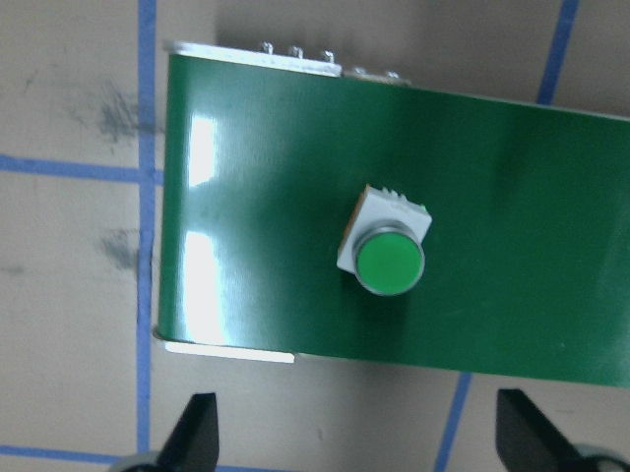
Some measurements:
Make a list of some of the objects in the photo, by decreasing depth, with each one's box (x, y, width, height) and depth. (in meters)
1. green board: [157, 55, 473, 331]; 0.236 m
2. green push button: [355, 228, 69, 67]; 0.211 m

